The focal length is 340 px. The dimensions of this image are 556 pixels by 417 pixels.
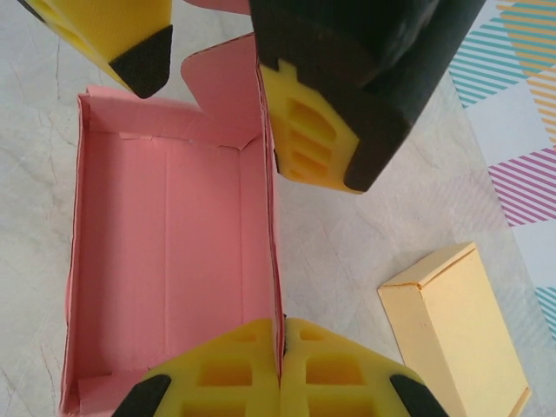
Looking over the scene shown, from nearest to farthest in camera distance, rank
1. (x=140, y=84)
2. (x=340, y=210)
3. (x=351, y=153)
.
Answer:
(x=351, y=153) → (x=140, y=84) → (x=340, y=210)

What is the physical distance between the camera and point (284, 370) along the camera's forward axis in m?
0.064

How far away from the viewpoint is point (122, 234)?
200mm

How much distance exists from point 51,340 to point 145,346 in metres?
0.047

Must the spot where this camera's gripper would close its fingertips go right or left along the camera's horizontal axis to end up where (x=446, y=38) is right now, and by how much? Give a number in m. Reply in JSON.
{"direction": "right", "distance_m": 0.025}

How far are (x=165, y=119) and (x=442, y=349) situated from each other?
0.267 metres

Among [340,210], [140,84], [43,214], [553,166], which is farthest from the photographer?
[553,166]

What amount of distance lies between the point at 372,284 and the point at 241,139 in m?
0.175

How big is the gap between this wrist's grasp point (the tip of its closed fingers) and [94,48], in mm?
99

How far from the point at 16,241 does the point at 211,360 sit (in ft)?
0.534

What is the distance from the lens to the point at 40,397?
0.167 m

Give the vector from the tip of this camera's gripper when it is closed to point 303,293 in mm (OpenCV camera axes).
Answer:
(21, 29, 170)

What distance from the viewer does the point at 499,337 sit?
12.36 inches

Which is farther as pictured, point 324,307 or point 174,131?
point 324,307

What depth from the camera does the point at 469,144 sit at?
1.504 ft

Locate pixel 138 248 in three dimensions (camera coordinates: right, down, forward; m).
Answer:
(-0.080, 0.023, 0.203)

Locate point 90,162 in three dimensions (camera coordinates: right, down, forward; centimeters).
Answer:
(-10.7, -2.7, 19.9)

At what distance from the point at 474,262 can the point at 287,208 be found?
0.631 feet

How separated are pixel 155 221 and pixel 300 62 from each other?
180 millimetres

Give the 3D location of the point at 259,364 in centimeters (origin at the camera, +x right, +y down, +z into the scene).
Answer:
(-0.3, 3.0, 6.7)

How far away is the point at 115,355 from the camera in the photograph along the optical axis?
0.185m

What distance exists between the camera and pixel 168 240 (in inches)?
8.29

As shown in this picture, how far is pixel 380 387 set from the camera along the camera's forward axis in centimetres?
5.8

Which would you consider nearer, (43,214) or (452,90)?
(43,214)

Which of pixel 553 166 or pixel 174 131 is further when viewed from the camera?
pixel 553 166

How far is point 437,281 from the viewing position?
0.285 metres

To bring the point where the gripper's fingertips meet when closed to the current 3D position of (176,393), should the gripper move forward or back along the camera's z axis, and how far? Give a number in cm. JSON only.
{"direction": "back", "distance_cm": 3.6}
